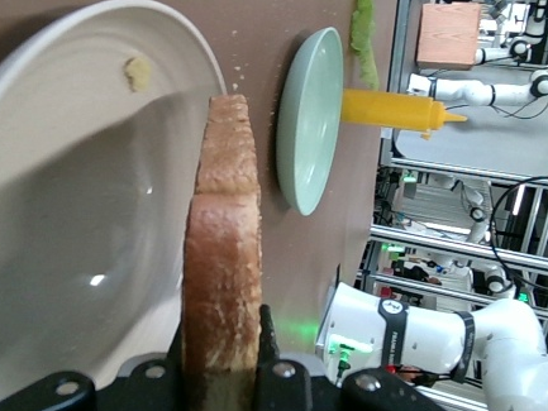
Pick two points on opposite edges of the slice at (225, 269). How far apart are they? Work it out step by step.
Physical size ≈ 1.9 cm
Endpoints: (184, 269), (261, 269)
Apparent size = 261 - 184 = 77 px
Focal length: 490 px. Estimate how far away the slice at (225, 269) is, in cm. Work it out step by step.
Depth = focal length * physical size / apparent size = 490 * 1.9 / 77 = 12.1 cm
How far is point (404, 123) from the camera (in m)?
0.653
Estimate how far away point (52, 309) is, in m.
0.188
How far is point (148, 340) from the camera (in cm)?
25.5
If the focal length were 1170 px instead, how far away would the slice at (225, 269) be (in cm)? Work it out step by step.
Depth = focal length * physical size / apparent size = 1170 * 1.9 / 77 = 28.9 cm
